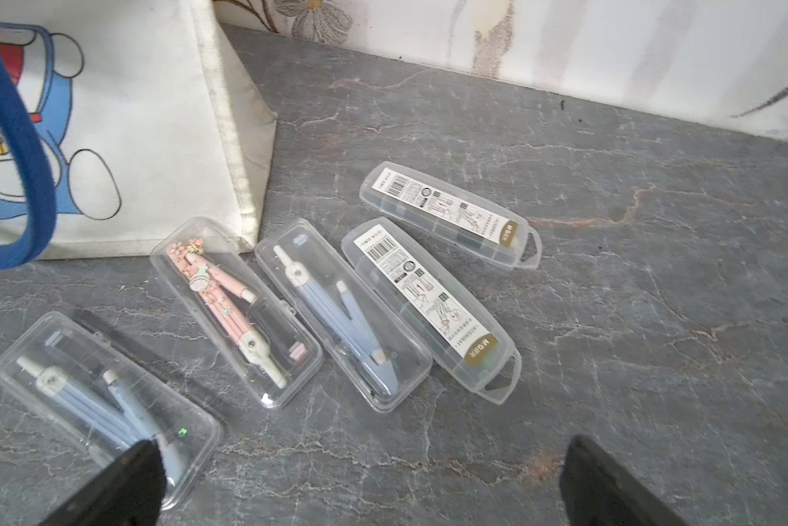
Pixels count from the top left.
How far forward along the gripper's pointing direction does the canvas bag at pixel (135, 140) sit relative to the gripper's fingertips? 7.6 inches
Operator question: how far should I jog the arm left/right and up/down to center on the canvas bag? 5.6 inches to the left, 1.0 inches up
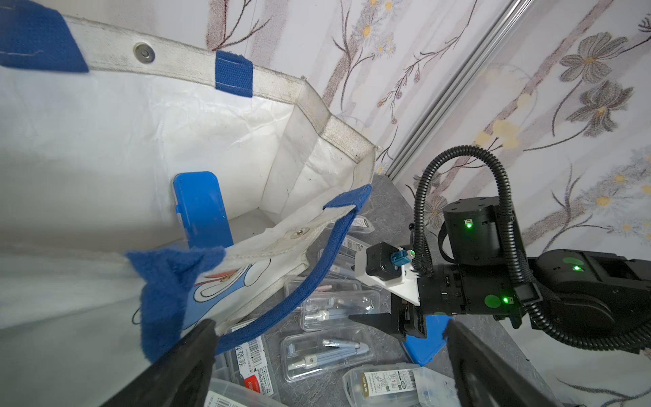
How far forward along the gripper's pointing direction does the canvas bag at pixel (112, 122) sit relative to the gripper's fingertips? 5.3 inches
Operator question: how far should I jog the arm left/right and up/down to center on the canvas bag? 7.2 inches to the left, 2.3 inches up
